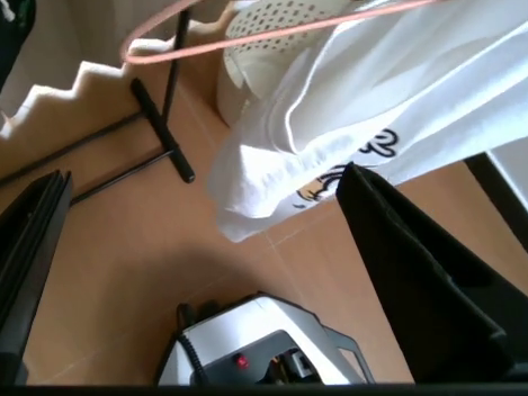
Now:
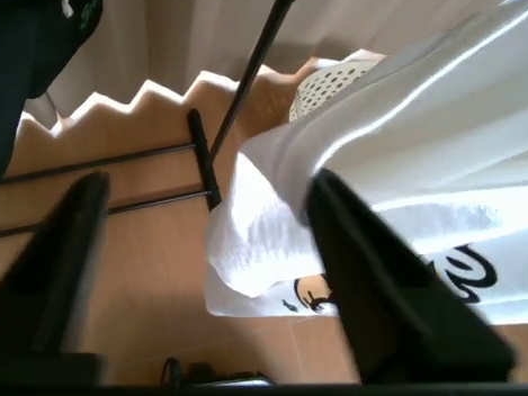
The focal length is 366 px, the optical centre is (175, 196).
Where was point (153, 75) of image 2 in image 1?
[87, 55]
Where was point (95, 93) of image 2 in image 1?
[35, 86]
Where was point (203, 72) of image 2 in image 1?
[134, 40]
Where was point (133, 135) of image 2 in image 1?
[84, 118]
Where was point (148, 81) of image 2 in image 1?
[83, 62]
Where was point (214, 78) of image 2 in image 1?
[146, 43]
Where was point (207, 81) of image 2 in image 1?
[140, 48]
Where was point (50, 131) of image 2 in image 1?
[0, 132]
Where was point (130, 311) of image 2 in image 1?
[130, 278]
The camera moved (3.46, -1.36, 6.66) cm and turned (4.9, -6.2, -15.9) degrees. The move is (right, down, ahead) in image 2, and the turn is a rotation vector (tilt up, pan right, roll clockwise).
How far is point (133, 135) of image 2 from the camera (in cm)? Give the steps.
Same point in image 1: (84, 118)
Lens distortion: small
With the camera's turn undone = (84, 118) rotated by (-4.9, 6.2, 15.9) degrees = (145, 135)
Parallax in x = 145 - 133 = 12 px
Pixels from centre = 145 - 175 = -30 px
Depth = (focal length × move right - pixels from centre × move ahead) / parallax = (366 × 3.46 - (-30) × 6.66) / 12 = (1266.36 - (-199.8)) / 12 = 1466.16 / 12 = 122.2 cm
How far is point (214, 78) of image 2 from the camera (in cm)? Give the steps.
Same point in image 1: (146, 43)
Lens distortion: small
With the camera's turn undone = (146, 43) rotated by (-4.9, 6.2, 15.9) degrees = (223, 81)
Parallax in x = 223 - 214 = 9 px, too small to triangulate
Estimated depth ≈ 124.9 cm
